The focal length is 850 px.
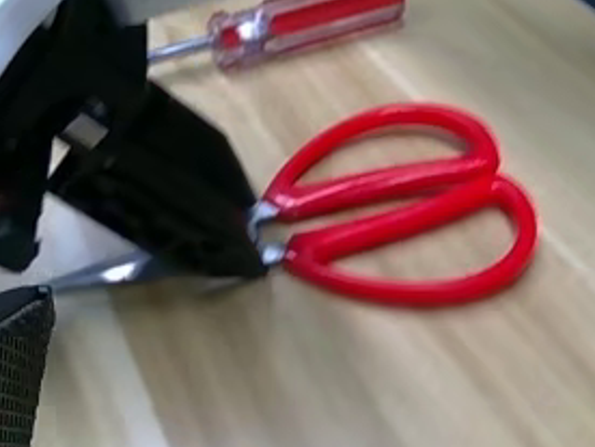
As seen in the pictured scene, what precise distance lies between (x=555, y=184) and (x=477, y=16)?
4.64 inches

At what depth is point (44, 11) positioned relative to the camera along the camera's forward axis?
0.200 metres

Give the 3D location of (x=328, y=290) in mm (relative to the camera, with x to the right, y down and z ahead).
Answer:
(11, 23, 295)

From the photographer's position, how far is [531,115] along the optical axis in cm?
35.8

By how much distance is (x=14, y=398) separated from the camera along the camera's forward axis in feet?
0.288

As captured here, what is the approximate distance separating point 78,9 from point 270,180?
145 mm

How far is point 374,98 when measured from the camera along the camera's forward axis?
374 mm

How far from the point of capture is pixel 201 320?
0.287 m

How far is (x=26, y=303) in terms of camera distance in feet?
0.306

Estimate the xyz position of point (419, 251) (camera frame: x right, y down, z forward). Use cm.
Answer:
(4.4, 1.0, 31.1)

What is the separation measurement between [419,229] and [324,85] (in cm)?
9.7

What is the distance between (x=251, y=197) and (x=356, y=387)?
7.1 cm

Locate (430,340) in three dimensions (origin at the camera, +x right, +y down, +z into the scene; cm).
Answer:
(4.3, 3.8, 28.0)

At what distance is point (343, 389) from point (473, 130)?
128 mm

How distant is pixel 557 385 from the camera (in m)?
0.266

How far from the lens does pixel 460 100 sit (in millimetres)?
369

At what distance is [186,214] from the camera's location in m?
0.265

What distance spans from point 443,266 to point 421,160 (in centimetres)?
5.7
